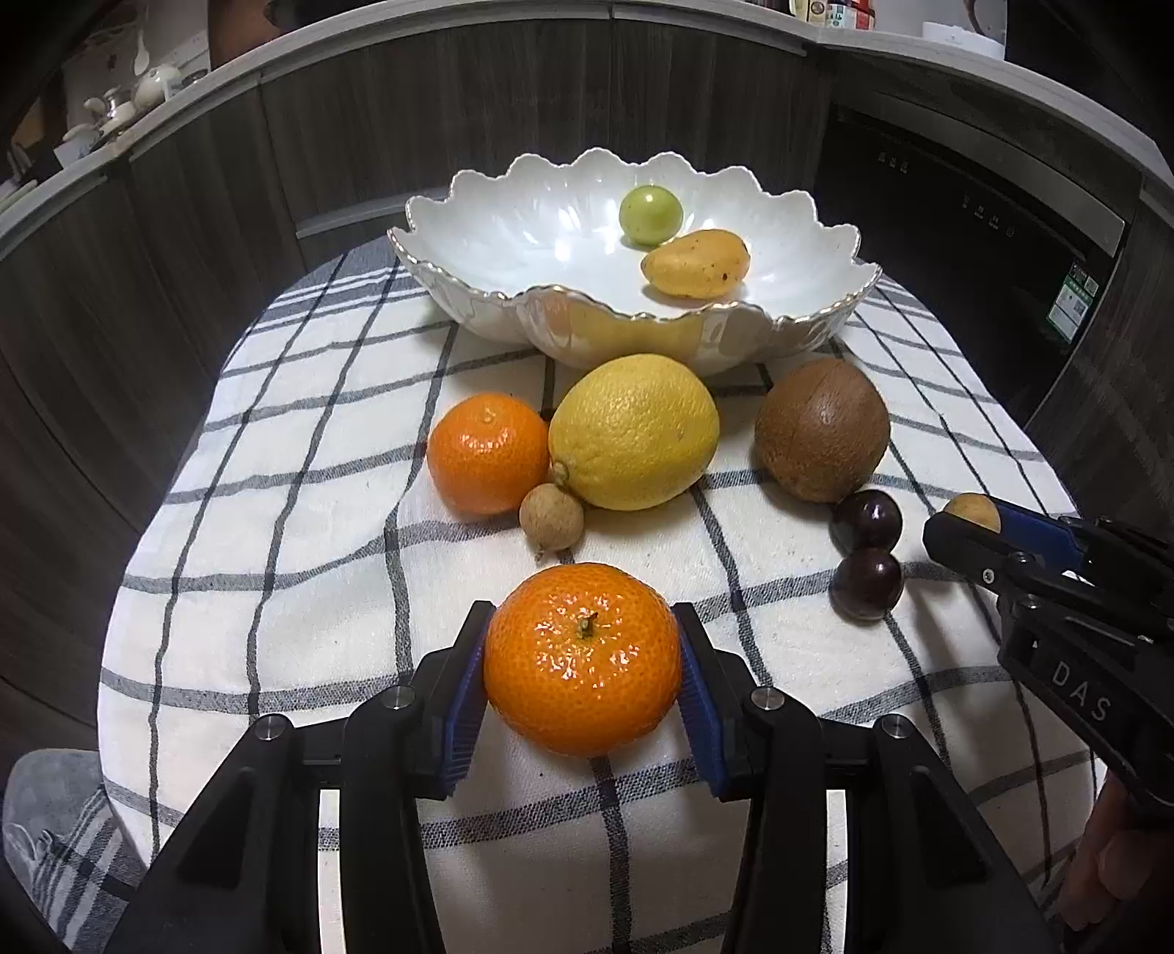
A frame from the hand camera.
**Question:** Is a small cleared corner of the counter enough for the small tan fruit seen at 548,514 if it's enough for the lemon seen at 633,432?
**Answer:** yes

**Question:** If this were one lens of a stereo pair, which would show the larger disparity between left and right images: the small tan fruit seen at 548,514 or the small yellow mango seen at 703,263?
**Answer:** the small tan fruit

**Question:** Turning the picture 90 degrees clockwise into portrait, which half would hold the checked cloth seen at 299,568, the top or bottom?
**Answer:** top

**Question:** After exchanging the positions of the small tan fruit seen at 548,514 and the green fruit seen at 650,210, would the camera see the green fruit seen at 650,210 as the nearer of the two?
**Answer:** yes

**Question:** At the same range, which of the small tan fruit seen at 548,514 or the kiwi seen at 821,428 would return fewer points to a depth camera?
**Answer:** the small tan fruit

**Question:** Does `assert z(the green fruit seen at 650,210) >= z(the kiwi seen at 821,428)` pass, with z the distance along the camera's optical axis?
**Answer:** yes

